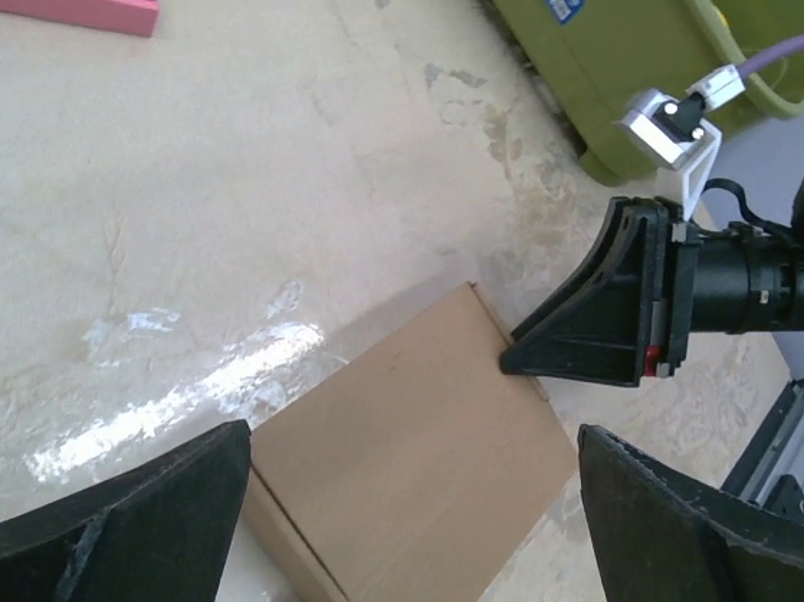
> Which half of the photo could be discarded by mistake without losing the part of the green bin at pixel [629, 42], right or left?
left
> Seen from the wrist camera, should the robot steer its gripper right or left to approach the pink block at pixel [121, 16]?
left
> From the viewpoint of someone looking back toward the camera, is the pink block at pixel [121, 16] on their right or left?
right
